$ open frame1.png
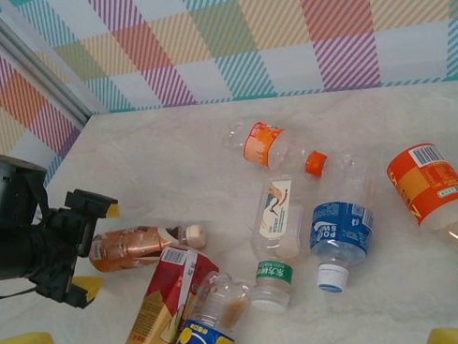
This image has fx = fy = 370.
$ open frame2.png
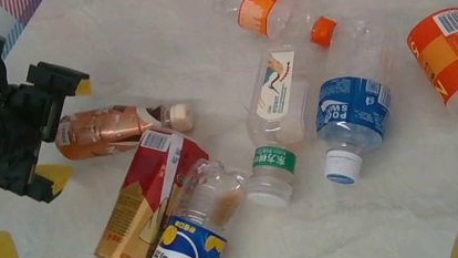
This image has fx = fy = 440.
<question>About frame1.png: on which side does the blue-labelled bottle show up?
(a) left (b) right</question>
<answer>(b) right</answer>
